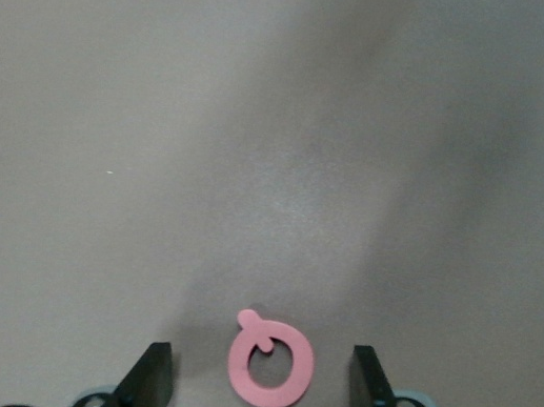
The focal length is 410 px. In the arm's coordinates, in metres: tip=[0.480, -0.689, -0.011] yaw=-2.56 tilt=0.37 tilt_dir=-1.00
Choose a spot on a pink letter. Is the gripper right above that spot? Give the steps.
Pink letter: pixel (270, 360)
Spot straight below the gripper: (261, 373)
Error right in the image ≈ 0.004 m
Error up in the image ≈ 0.006 m
Image right, in the arm's axes = (cos(yaw), sin(yaw)) = (cos(-2.56), sin(-2.56)) = (-0.836, -0.549)
Image up, in the arm's axes = (-sin(yaw), cos(yaw)) = (0.549, -0.836)
Move = error right × image right + error up × image up = 0.004 × (-0.836, -0.549) + 0.006 × (0.549, -0.836) = (0.000, -0.007) m
Goal = tip + move = (0.480, -0.689) + (0.000, -0.007) = (0.480, -0.696) m
Distance to move = √(0.000² + (-0.007)²) = 0.007 m
Lined up (within 0.02 m)? 0.007 < 0.02, so yes
